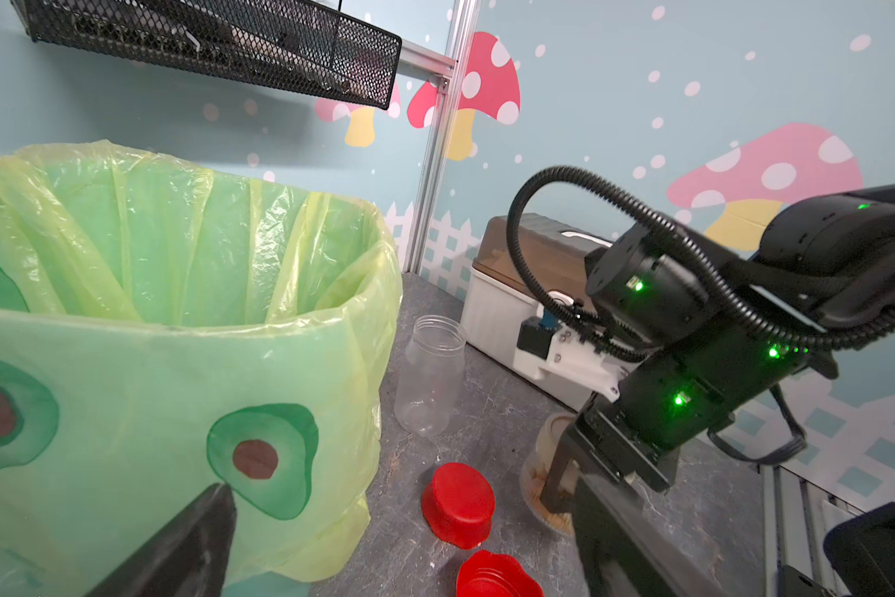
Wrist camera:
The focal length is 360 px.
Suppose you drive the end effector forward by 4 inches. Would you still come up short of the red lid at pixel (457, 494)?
Yep.
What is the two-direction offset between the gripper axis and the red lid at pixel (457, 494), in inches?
Right: 2.2 inches, down: 8.9 inches.
